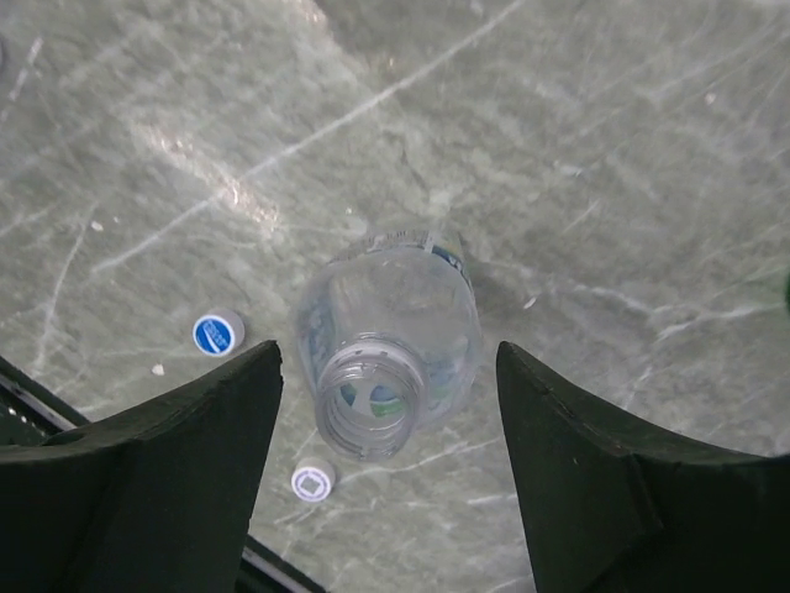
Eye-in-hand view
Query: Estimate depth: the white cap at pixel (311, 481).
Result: That's 34.7 cm.
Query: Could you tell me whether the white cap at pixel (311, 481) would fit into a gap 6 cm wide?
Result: yes
